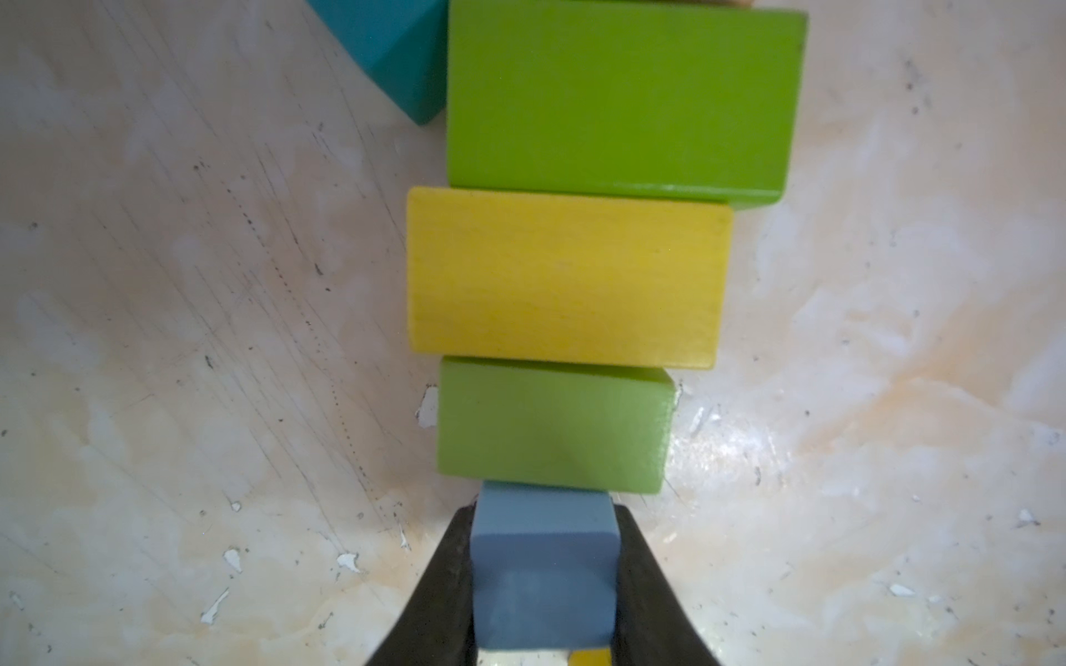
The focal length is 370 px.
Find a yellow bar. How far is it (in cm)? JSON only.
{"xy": [566, 277], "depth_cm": 6.8}
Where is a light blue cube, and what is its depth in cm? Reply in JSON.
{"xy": [542, 554], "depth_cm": 7.2}
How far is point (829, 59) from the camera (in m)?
0.088
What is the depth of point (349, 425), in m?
0.105
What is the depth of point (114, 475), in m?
0.108
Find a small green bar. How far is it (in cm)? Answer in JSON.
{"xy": [553, 428], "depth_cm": 7.6}
